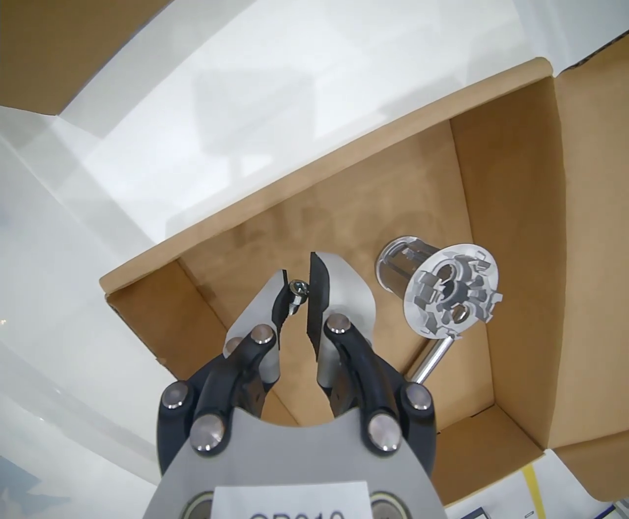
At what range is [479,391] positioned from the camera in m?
0.24

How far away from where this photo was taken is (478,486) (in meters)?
0.20

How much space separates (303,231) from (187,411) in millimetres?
115

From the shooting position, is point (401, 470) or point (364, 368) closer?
point (401, 470)

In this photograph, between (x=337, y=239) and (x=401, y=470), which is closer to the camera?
(x=401, y=470)

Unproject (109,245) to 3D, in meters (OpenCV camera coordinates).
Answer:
(-0.129, -0.008, 0.152)

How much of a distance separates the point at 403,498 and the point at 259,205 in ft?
0.30

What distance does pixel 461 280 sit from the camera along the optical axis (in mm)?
126

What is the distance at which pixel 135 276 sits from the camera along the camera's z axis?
0.305 ft

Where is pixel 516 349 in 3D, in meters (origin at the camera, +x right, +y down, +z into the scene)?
(0.173, 0.076, 0.182)

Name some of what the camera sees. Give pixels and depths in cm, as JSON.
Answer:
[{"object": "small screw", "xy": [297, 293], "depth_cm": 11.6}]

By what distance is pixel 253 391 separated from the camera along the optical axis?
8.0cm

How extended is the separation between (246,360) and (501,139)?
162mm

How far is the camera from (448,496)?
207 millimetres

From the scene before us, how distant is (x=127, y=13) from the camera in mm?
93

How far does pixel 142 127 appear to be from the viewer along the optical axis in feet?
0.43

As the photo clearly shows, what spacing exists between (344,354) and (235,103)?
143 mm

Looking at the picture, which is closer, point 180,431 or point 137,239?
point 180,431
